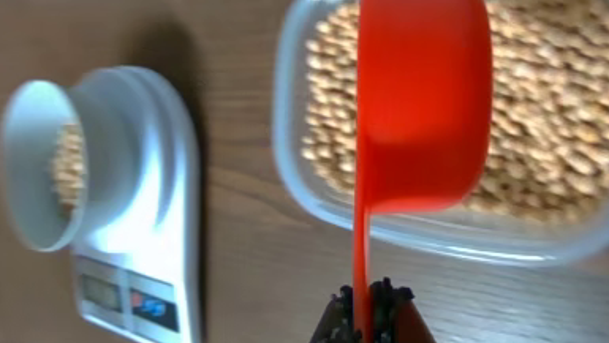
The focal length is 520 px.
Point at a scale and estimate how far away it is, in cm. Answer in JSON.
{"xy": [136, 255], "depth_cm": 39.8}
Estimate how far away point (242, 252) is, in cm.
36.6
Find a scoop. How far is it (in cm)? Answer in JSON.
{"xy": [440, 128], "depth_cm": 10.0}
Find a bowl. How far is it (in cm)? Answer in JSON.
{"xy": [46, 106], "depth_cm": 38.2}
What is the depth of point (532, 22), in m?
0.20
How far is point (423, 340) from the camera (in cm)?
7.2
